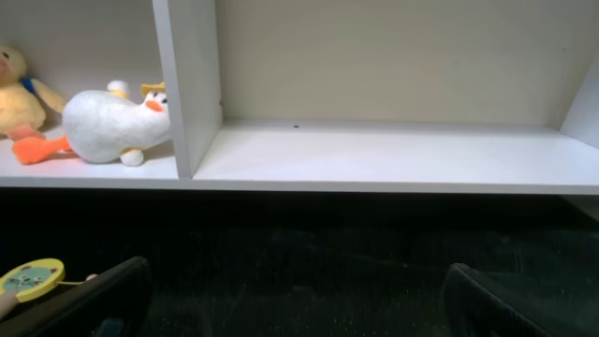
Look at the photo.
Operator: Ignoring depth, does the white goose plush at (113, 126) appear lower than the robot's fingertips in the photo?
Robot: no
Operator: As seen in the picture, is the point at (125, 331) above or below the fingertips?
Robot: below
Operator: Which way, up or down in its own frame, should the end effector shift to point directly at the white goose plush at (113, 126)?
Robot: down
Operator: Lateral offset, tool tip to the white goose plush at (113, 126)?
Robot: 0.198 m left
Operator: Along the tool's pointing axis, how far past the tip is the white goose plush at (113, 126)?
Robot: 0.228 m
